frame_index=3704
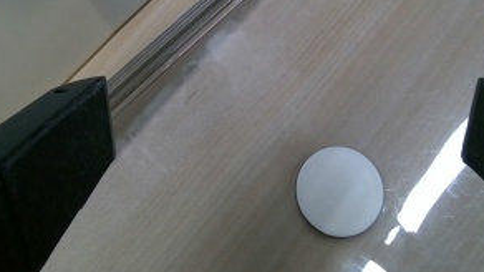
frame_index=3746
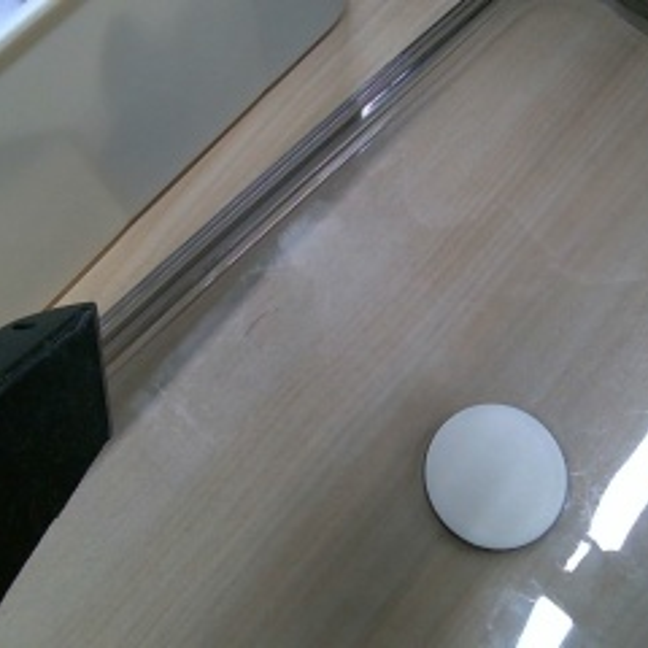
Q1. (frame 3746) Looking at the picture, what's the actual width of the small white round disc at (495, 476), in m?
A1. 0.035

